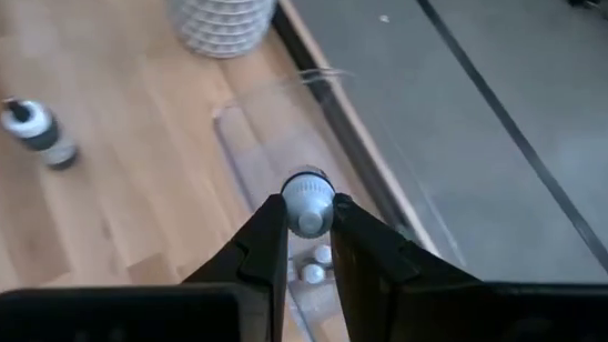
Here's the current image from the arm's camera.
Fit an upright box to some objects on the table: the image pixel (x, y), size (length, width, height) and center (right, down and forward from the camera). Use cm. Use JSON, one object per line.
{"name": "white and black bottle", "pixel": [31, 122], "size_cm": [3.5, 2.9, 10.6], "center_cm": [-23.2, -2.6, 30.3]}

